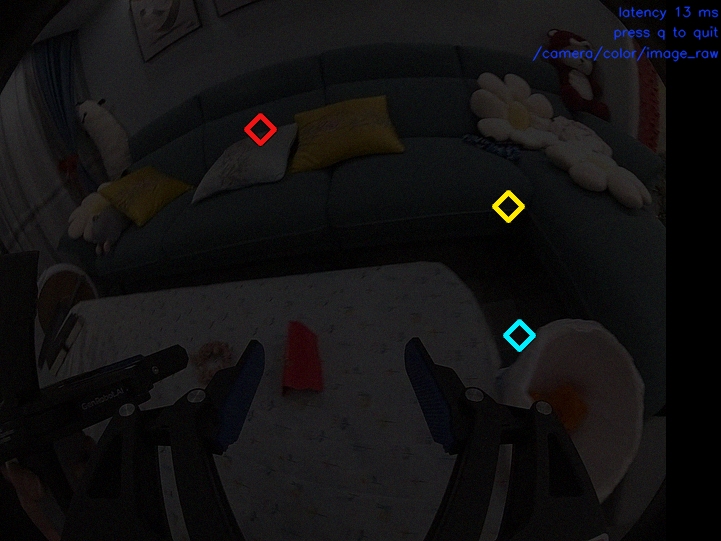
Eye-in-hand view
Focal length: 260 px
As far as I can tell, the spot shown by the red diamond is 110.2 cm from the camera.
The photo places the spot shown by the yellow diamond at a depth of 66.8 cm.
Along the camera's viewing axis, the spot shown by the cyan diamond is 69.9 cm out.
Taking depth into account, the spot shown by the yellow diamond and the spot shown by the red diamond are 114.8 cm apart.
